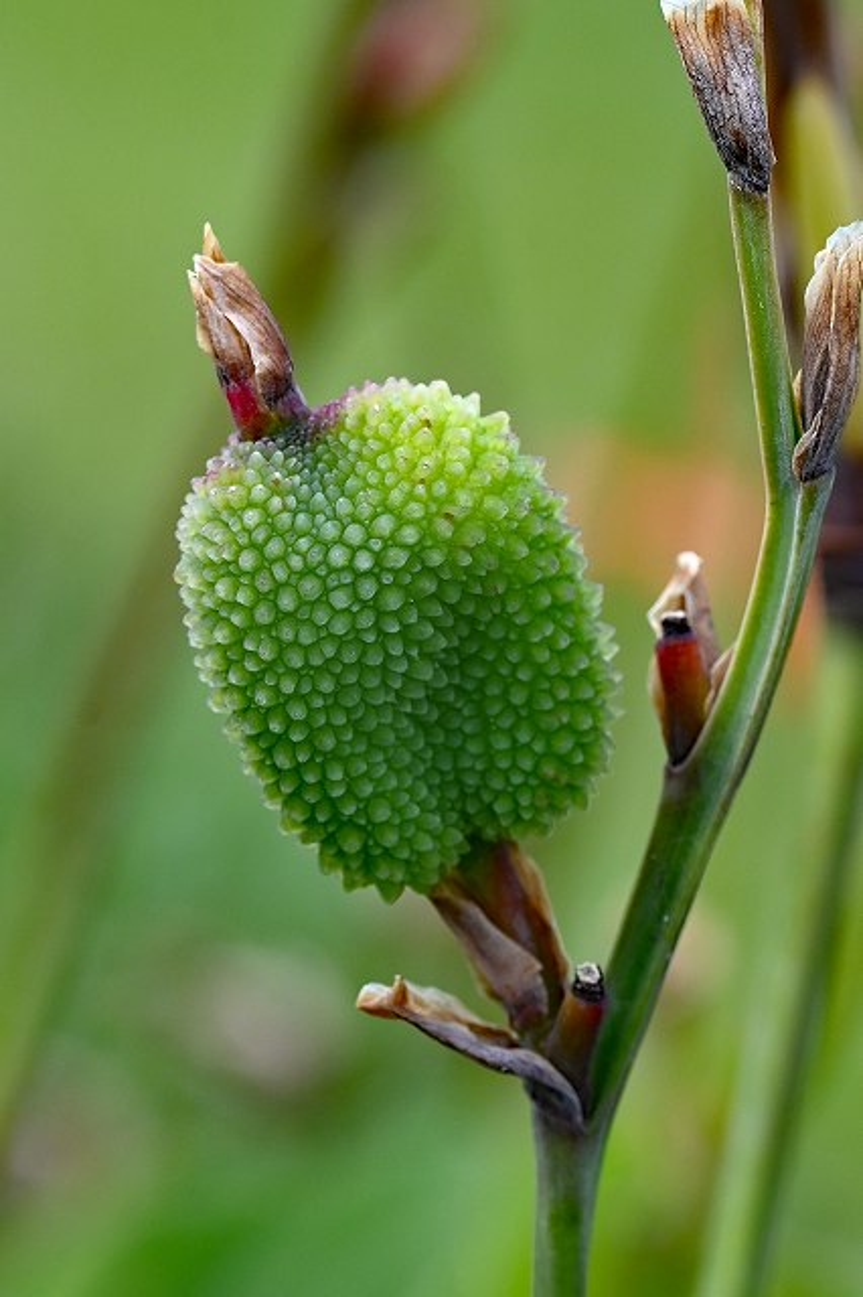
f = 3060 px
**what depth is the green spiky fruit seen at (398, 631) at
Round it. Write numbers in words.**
eighteen centimetres

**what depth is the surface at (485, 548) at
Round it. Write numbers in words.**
seventeen centimetres

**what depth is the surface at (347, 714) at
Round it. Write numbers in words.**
eighteen centimetres

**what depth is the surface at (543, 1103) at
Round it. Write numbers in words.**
seventeen centimetres

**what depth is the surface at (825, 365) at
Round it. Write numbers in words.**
seventeen centimetres

